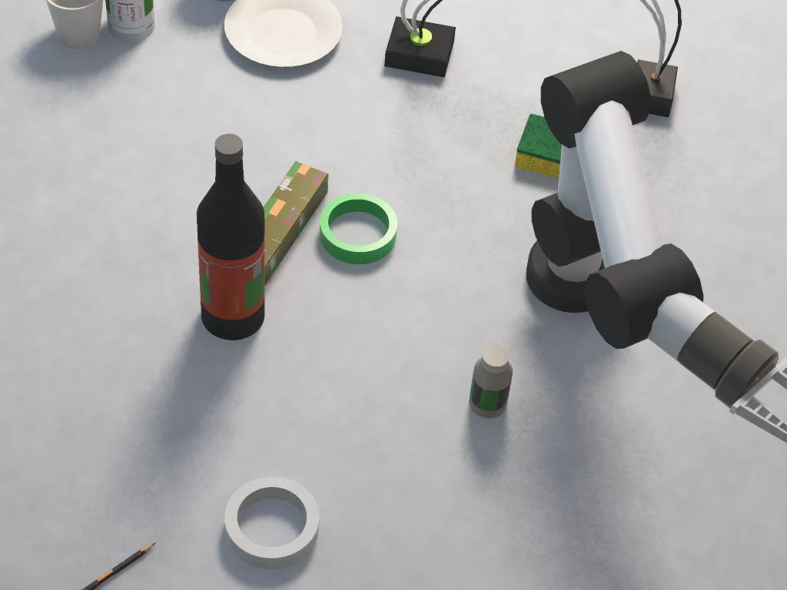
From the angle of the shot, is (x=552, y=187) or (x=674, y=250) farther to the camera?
(x=552, y=187)

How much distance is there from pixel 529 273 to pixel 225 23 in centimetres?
58.2

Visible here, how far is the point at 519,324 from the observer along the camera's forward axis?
2.159 m

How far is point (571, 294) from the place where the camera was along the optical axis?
214.8 centimetres

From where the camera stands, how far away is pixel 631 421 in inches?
81.89

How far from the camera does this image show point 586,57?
2.451 meters

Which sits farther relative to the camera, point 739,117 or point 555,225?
point 739,117

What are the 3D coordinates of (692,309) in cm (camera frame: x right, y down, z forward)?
(30.5, 1.4, 181.6)

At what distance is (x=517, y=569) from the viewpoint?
1.950 m

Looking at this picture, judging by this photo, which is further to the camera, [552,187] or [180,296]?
[552,187]

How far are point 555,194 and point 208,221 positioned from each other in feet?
1.363

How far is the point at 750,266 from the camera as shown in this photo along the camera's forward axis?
2.236 meters

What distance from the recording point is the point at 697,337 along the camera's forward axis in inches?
71.00

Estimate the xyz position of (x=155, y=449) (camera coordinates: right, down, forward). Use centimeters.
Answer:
(-26.9, 17.4, 202.0)

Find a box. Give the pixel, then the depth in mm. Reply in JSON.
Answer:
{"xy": [290, 211], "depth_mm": 2201}

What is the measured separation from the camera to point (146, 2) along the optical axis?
2.380 meters

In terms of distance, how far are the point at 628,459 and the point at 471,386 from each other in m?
0.198

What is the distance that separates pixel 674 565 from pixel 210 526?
513mm
